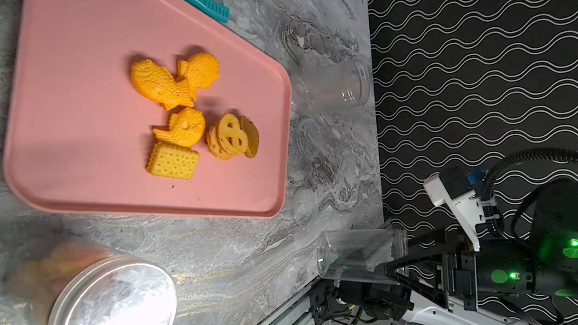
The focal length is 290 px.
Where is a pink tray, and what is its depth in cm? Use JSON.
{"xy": [102, 19], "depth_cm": 26.5}
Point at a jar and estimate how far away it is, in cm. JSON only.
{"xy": [99, 298], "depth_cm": 16.5}
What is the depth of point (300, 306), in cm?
50.5
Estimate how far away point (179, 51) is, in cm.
32.2
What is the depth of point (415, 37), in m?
0.715
